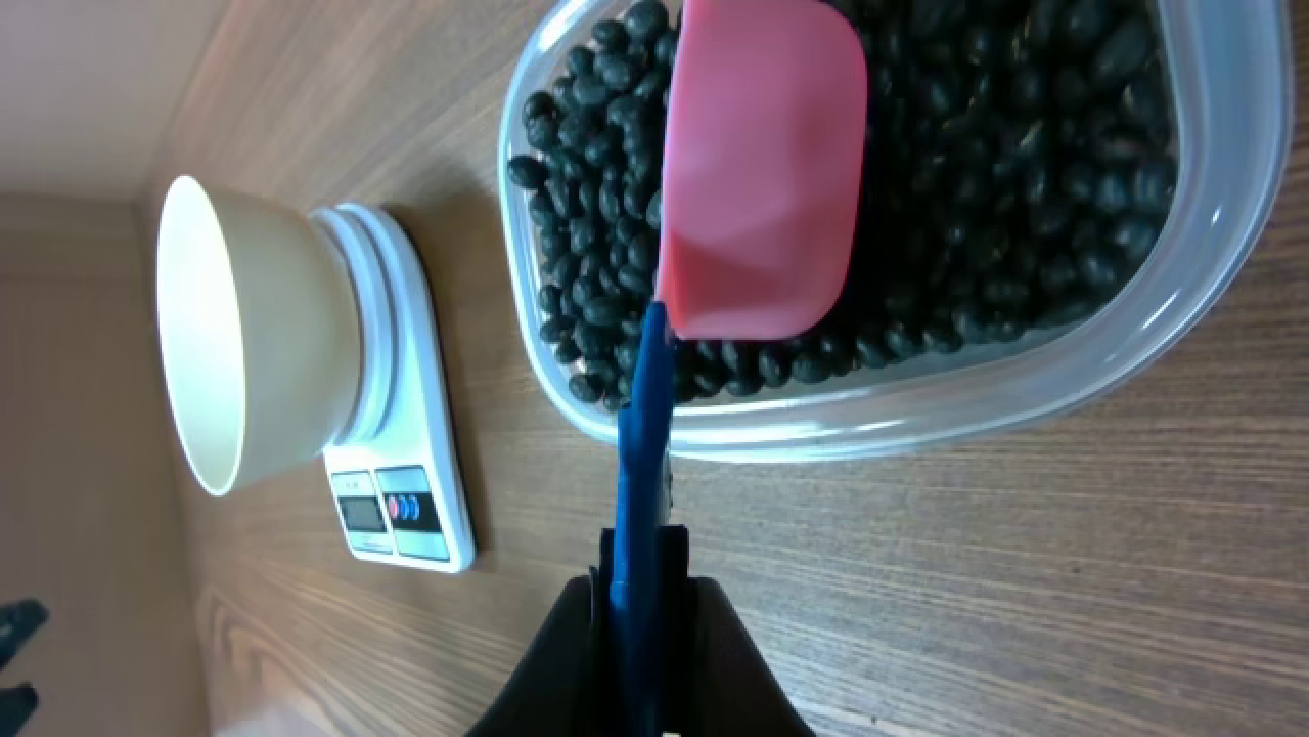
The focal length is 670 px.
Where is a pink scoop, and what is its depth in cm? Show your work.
Pixel: (770, 72)
Edges: (663, 164), (859, 174)
Span in pixels = √((859 - 663)² + (174 - 164)²) = 196 px
Real span ≈ 3.8 cm
Distance from the camera = focal length × real span / span in pixels = 670 × 3.8 / 196 = 13.0 cm
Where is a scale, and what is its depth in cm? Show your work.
Pixel: (393, 467)
Edges: (346, 203), (410, 566)
Span in pixels = √((410 - 346)² + (566 - 203)²) = 369 px
Real span ≈ 21.2 cm
Distance from the camera = focal length × real span / span in pixels = 670 × 21.2 / 369 = 38.5 cm
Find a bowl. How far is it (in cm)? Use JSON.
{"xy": [911, 406], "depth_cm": 12.0}
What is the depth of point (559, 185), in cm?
17.7
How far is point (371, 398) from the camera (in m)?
0.355
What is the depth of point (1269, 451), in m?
0.138
